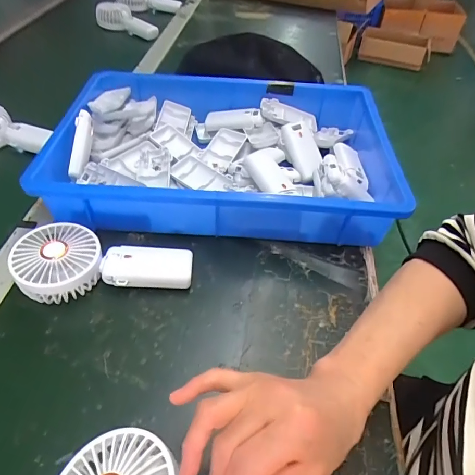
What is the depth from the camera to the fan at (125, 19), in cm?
99.6
